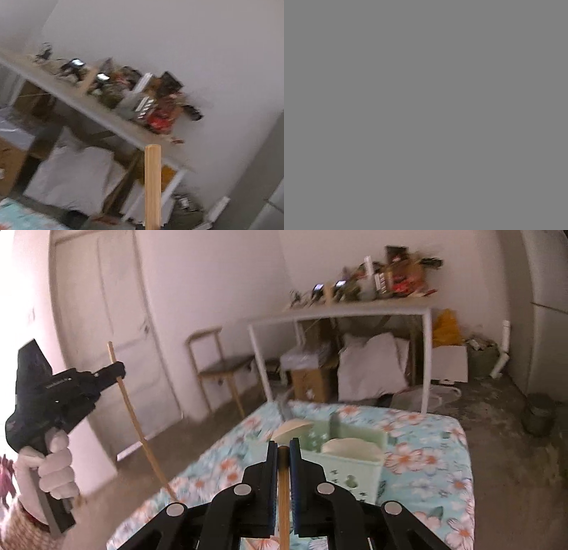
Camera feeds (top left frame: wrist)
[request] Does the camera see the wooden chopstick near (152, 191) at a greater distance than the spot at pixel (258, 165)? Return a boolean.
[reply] False
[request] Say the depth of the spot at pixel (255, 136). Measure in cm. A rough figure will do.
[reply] Estimated at 240 cm.
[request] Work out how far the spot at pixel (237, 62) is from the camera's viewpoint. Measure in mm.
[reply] The camera is 2377 mm from the spot at pixel (237, 62).
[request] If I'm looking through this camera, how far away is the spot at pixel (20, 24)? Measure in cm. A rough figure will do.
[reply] The spot at pixel (20, 24) sits about 204 cm away.
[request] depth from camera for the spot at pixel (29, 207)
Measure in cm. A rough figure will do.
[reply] Close to 131 cm.
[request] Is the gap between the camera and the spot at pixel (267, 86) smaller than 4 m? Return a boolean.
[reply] True
